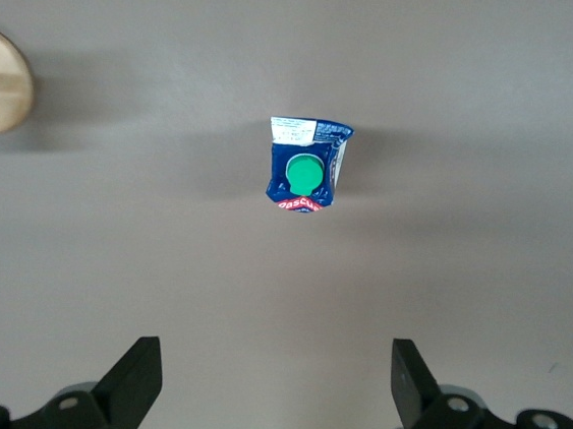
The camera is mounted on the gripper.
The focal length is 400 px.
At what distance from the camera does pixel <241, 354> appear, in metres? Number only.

0.585

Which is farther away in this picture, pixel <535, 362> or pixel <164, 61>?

pixel <535, 362>

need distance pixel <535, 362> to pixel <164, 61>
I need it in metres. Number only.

0.668

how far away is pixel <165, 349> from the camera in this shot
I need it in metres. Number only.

0.589

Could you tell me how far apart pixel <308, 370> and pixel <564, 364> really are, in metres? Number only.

0.381

